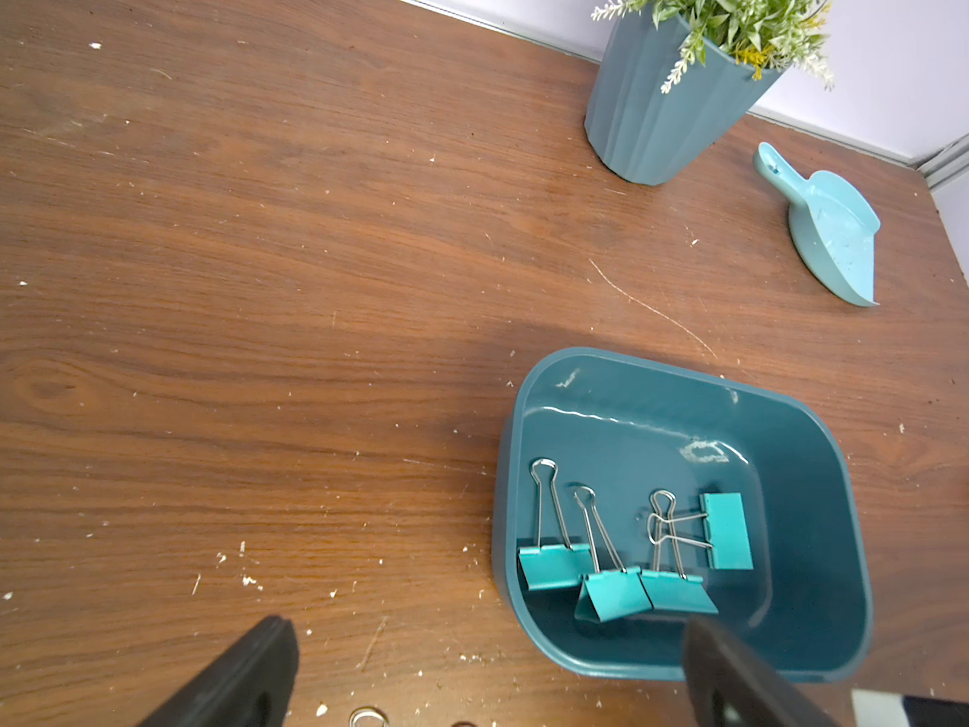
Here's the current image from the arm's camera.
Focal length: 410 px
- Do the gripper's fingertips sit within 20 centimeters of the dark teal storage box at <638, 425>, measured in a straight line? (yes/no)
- No.
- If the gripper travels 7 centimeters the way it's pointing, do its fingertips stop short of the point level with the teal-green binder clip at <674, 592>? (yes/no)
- Yes.
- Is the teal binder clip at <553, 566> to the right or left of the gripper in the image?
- Right.
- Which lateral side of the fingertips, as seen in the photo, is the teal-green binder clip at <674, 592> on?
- Right.
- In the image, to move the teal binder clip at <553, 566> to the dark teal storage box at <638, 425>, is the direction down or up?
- Up.
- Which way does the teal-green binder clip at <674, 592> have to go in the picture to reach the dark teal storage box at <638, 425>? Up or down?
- Up.
